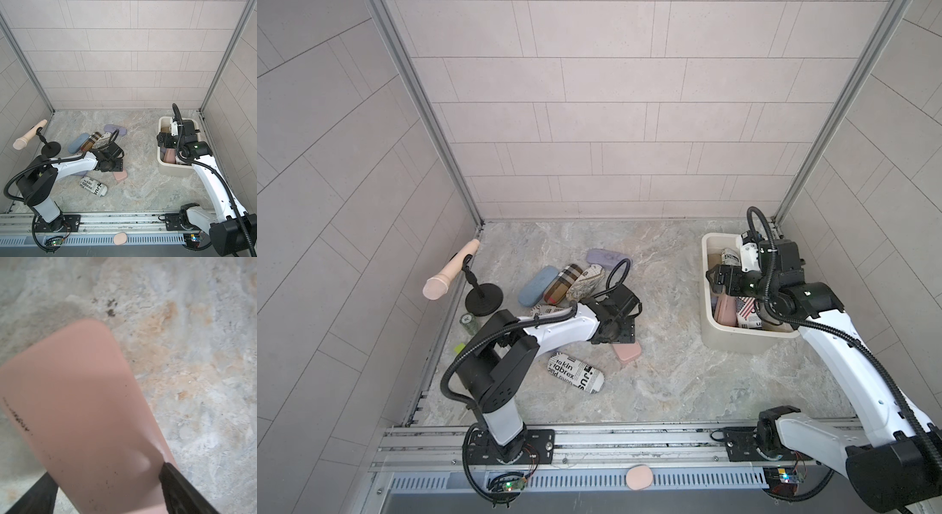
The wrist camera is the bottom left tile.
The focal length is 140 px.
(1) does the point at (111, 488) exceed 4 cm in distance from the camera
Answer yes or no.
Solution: Yes
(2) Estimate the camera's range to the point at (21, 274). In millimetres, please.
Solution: 83 mm
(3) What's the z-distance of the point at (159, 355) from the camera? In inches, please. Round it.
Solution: 5 in
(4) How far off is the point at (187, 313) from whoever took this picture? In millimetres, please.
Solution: 119 mm
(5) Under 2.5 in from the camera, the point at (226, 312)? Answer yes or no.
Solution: No
